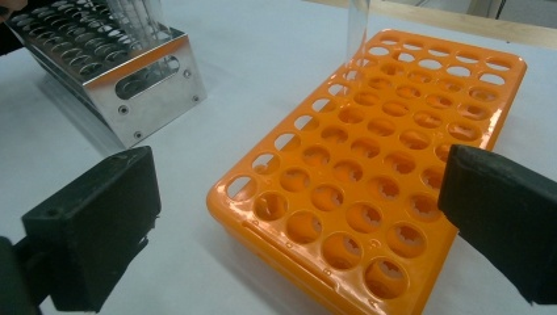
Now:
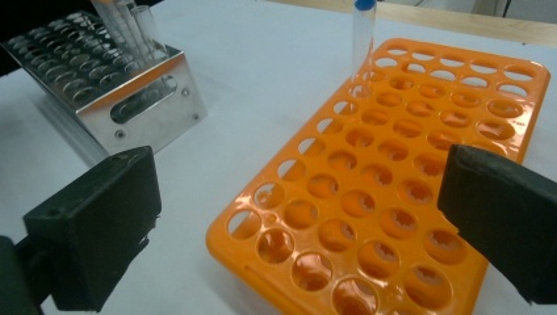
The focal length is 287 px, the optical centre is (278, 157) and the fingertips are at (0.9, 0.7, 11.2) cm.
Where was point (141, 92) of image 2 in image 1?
[144, 71]
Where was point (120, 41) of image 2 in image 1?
[124, 22]
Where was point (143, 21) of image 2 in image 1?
[150, 3]
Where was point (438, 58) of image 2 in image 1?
[426, 48]
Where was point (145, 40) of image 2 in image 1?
[149, 21]
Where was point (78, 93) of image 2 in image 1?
[84, 68]
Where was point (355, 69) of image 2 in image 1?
[349, 54]
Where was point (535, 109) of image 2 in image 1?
[510, 95]
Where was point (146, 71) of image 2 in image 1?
[150, 50]
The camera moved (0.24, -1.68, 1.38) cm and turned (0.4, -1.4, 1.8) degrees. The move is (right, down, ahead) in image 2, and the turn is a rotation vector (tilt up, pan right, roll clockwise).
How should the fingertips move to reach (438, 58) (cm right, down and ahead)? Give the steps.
In image 1: (426, 48)
Lens distortion: small
With the camera's turn undone = (426, 48) rotated by (-0.4, 1.4, -1.8) degrees = (431, 44)
Disparity in y = 44 − 58 = -14 px
Pixels from centre = 44 − 157 = -113 px
Depth = (focal length × move down − pixels from centre × move ahead) / disparity = (287 × (-1.68) − (-113) × 1.38) / (-14) = (-482.16 − (-155.94)) / (-14) = -326.22 / (-14) = 23.3 cm
Right of the camera = (x − centre x) × depth / focal length = (438 − 278) × 23.3 / 287 = 13.0 cm
Down from the camera = (y − centre y) × depth / focal length = (58 − 157) × 23.3 / 287 = -8.0 cm
From the fingertips = (right, down, depth) − fingertips = (13.0, -8.0, 23.3) − (0.9, 0.7, 11.2) = (12.1, -8.7, 12.1) cm
Between the fingers? no
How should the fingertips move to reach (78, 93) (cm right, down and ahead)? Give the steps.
In image 1: (84, 68)
Lens distortion: small, but the parallax is too slight for a reliable depth
Depth ≈ 23.0 cm
Right of the camera ≈ -16.2 cm
Down from the camera ≈ -5.2 cm
From the fingertips = (right, down, depth) − fingertips = (-16.2, -5.2, 23.0) − (0.9, 0.7, 11.2) = (-17.1, -5.9, 11.8) cm
Between the fingers? no
